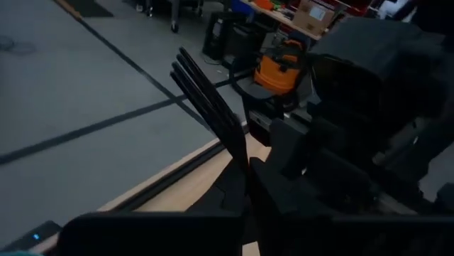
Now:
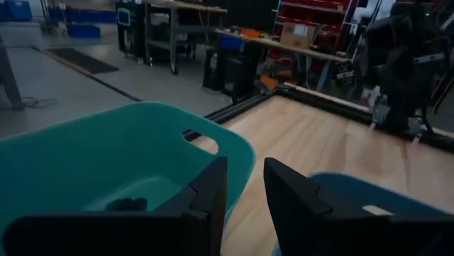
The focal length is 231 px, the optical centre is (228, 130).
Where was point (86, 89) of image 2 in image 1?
[72, 37]
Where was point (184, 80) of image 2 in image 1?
[182, 41]
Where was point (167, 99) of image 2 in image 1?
[160, 63]
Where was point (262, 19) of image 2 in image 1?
out of view
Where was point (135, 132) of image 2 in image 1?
out of view
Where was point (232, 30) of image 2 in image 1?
out of view
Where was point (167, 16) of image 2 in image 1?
out of view
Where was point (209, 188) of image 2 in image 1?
on the gripper
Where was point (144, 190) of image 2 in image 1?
out of view
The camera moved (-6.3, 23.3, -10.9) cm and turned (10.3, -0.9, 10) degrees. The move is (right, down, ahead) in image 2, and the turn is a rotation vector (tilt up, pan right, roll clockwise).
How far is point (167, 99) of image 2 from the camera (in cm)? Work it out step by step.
Same point in image 1: (160, 63)
Lens distortion: small
Without the rotation = (160, 63) rotated by (-10.3, 0.9, -10) degrees = (159, 118)
Parallax in y = 118 - 99 = 19 px
Pixels from centre = 118 - 130 = -12 px
Depth = (focal length · move down - pixels from centre · move ahead) / parallax = (231 · 23.3 - (-12) · (-10.9)) / 19 = (5382.3 - 130.8) / 19 = 5251.5 / 19 = 276.4 cm
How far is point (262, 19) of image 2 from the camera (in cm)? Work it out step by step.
Same point in image 1: out of view, so can't triangulate
Depth ≈ 392.4 cm
